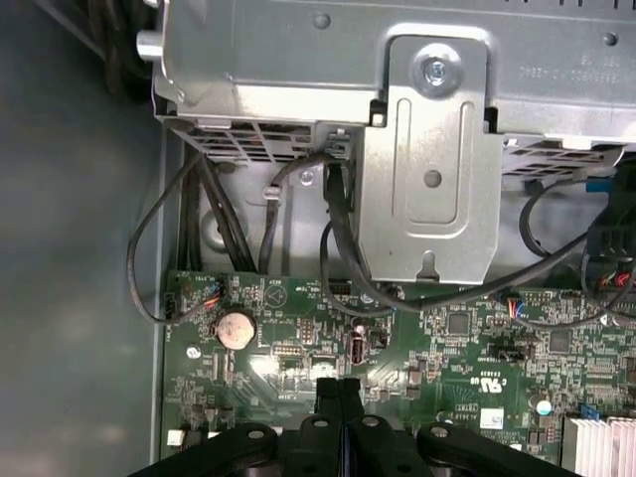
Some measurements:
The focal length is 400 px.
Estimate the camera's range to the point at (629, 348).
220 millimetres
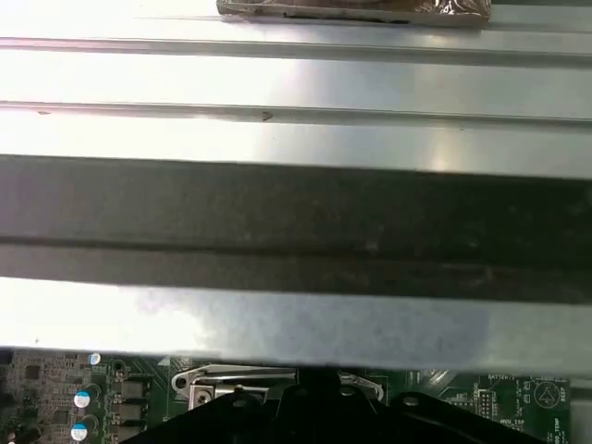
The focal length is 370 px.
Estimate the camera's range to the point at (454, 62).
222 millimetres
